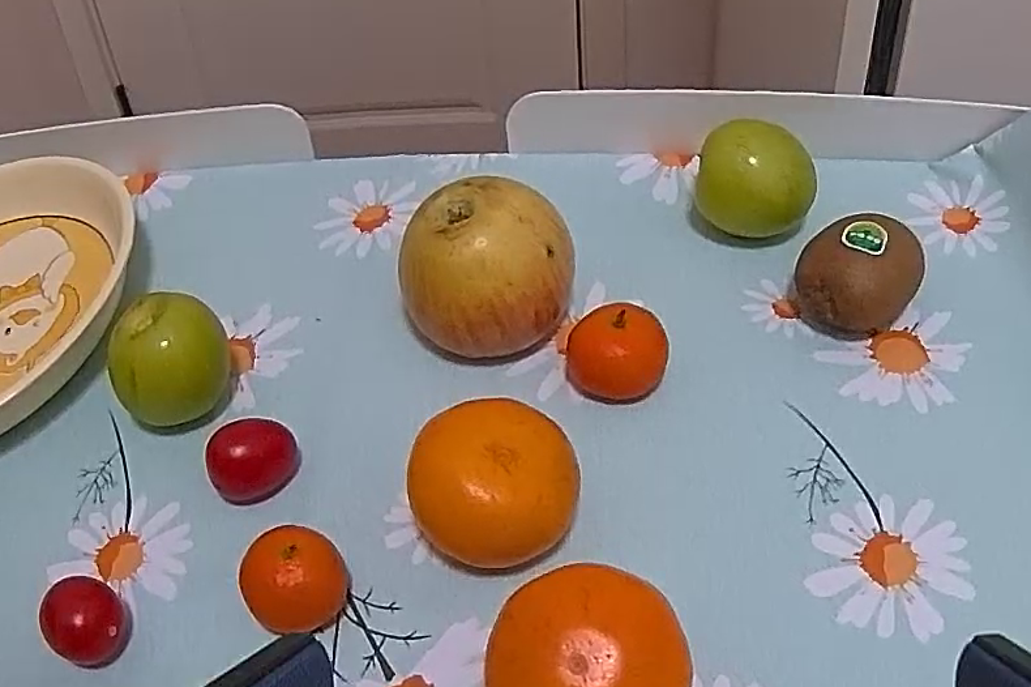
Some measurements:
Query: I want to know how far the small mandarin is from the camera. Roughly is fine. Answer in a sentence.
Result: From where the picture was taken, the small mandarin is about 371mm away.
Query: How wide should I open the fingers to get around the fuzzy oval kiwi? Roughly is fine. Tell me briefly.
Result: Width-wise, the fuzzy oval kiwi comes in at 49mm.
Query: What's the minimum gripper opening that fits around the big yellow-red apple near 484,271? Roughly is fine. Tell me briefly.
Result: Edge to edge, the big yellow-red apple near 484,271 spans 71mm.
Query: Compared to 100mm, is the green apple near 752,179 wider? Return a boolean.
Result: False
